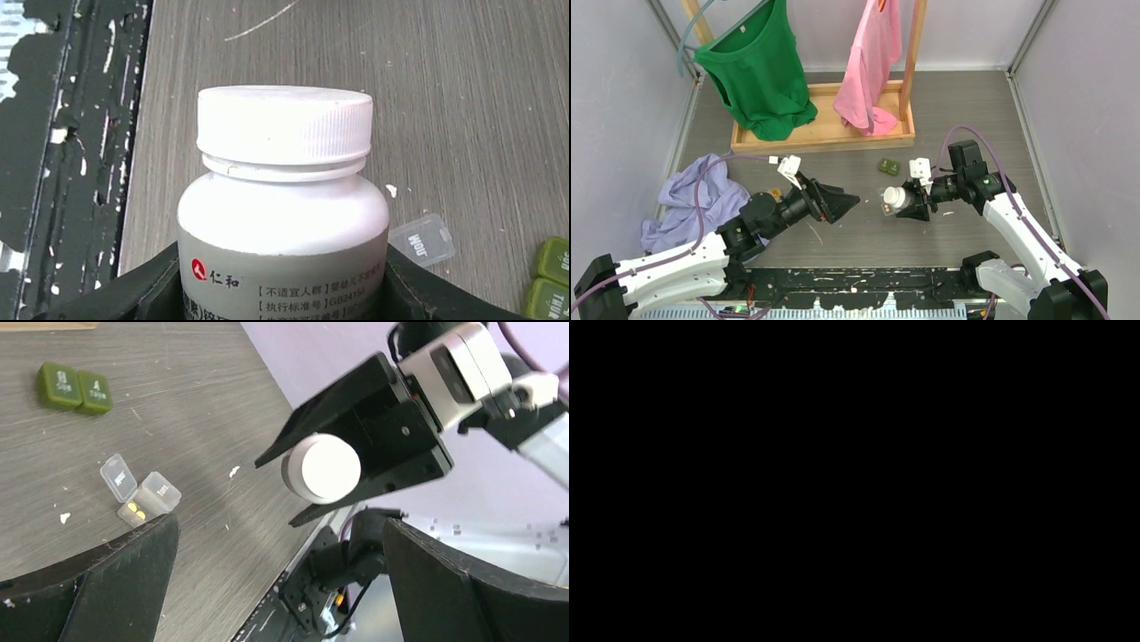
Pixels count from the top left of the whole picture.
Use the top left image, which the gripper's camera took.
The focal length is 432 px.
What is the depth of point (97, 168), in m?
0.315
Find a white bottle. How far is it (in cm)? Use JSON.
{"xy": [283, 283], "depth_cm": 8.5}
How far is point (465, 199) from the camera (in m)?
0.310
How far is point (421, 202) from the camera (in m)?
0.309
